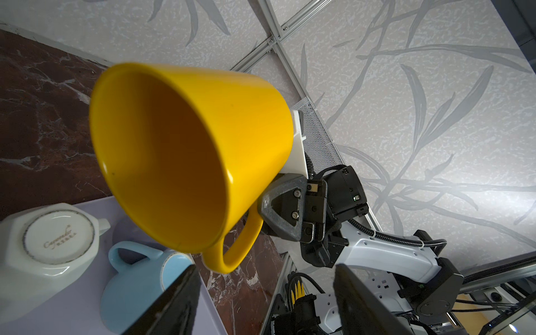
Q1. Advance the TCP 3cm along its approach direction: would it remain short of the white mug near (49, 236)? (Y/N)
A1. Y

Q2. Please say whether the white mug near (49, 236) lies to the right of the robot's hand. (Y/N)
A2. N

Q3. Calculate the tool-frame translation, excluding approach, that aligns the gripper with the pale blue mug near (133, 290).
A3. left by 165mm; down by 145mm

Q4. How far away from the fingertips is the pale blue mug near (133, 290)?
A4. approx. 236mm

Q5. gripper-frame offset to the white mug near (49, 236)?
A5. left by 186mm; down by 35mm; forward by 60mm

